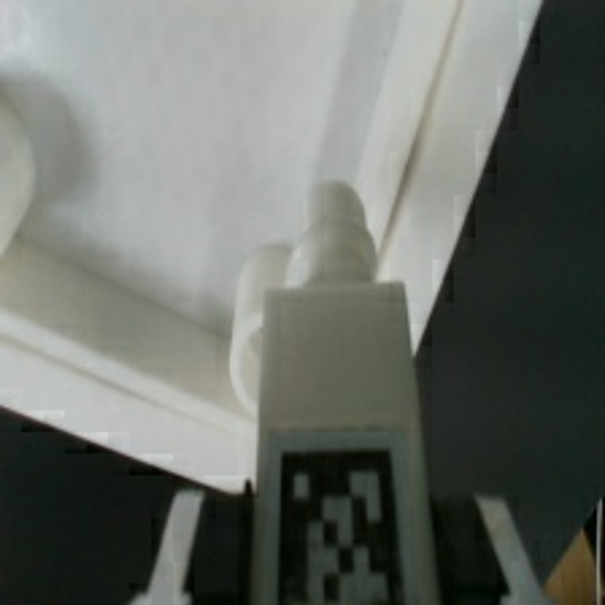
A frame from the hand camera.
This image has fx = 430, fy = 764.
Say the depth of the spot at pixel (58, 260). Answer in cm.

17.3 centimeters.

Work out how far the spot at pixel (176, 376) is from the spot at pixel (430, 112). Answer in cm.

10.8 centimeters.

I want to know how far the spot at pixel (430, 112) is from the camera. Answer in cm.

13.0 centimeters.

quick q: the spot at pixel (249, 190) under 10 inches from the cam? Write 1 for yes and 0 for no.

1

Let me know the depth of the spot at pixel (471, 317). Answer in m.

0.192 meters.

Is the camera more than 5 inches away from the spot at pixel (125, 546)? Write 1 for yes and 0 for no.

1

